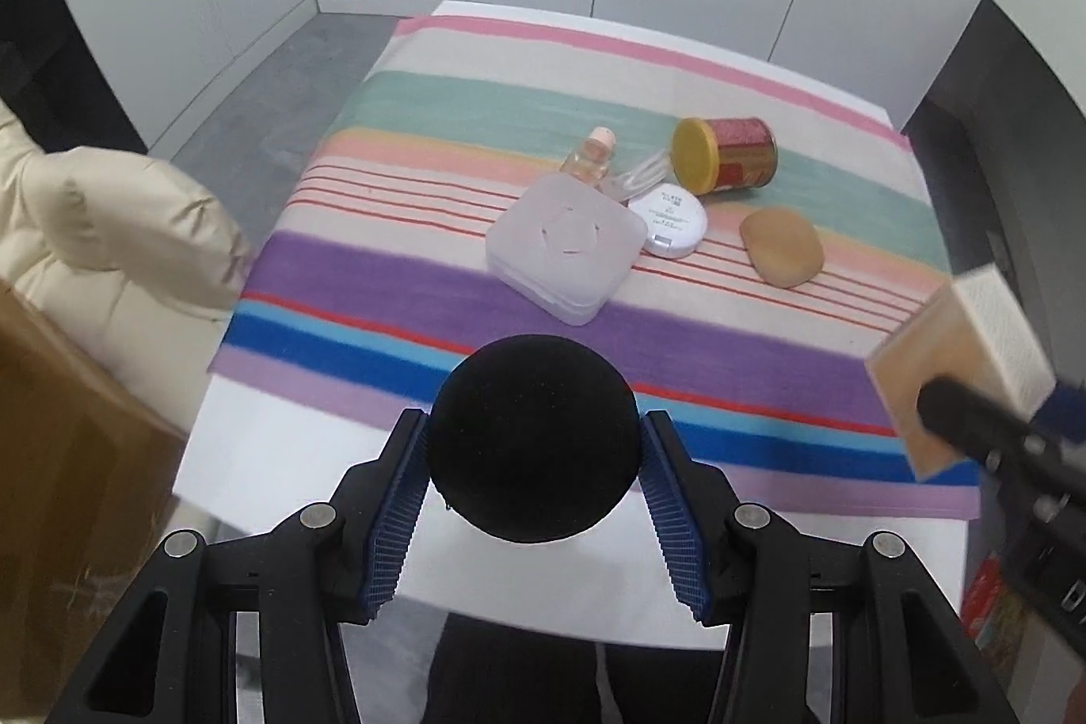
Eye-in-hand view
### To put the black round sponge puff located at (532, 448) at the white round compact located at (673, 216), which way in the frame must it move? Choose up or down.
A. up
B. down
A

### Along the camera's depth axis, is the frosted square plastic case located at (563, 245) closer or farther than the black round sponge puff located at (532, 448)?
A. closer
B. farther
B

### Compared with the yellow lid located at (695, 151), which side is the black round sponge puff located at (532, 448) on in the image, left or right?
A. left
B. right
A

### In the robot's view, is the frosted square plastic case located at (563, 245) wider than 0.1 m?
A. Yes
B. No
B

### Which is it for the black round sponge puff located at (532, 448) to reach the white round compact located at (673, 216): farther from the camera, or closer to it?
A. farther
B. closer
A

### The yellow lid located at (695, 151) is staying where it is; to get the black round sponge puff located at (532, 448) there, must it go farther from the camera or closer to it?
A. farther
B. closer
A

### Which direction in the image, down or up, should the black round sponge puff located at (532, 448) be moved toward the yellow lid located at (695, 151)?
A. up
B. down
A

